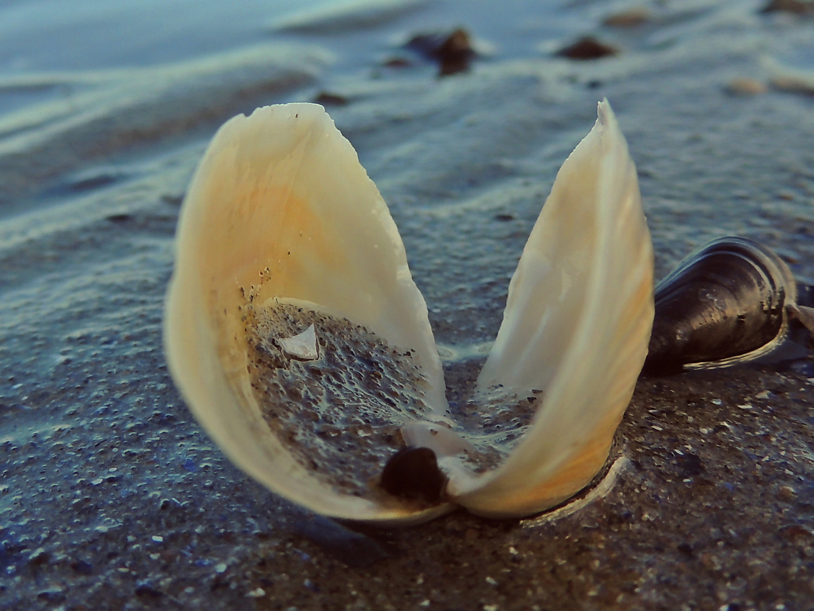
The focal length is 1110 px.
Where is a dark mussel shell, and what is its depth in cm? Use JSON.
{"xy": [721, 307], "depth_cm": 13.7}
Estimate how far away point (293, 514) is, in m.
0.113
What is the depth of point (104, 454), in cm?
12.5
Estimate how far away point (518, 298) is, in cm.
12.6
